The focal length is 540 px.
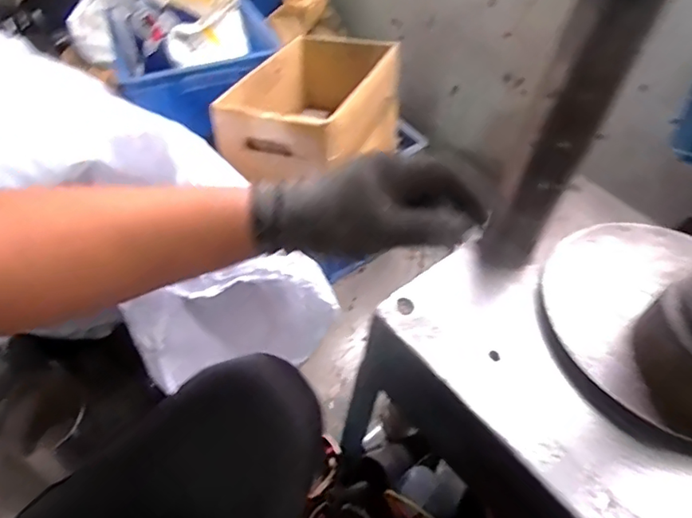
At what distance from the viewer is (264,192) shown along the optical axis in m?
0.382

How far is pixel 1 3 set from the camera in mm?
1462

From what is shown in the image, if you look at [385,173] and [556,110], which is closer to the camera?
[385,173]

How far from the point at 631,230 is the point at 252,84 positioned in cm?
56.7

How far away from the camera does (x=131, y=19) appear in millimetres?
1082

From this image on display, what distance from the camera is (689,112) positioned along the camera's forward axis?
734mm

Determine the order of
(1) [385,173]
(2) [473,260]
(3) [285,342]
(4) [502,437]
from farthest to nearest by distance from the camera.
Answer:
(3) [285,342] > (2) [473,260] > (4) [502,437] > (1) [385,173]

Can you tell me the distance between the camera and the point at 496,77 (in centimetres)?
122.9

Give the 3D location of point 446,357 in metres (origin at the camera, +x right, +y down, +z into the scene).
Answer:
(0.101, 0.098, 0.579)

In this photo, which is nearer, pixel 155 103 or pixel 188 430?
pixel 188 430

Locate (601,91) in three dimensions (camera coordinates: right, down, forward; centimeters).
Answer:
(22.3, -14.9, 48.4)

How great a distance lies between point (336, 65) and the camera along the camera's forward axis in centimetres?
97.2

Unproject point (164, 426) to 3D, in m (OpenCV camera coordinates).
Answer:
(-0.161, 0.147, 0.487)

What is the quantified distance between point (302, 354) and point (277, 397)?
0.966 ft

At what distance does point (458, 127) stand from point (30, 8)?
52.73 inches

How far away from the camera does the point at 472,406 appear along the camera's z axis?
54.8cm

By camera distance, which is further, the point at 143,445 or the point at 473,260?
the point at 473,260

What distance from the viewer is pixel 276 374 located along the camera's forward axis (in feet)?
1.660

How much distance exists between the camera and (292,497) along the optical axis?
1.558 feet

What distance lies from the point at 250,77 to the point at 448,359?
0.532 metres

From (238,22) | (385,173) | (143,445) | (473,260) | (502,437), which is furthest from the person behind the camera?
(238,22)

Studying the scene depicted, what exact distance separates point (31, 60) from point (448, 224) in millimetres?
936

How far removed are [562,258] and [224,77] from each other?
60.9cm
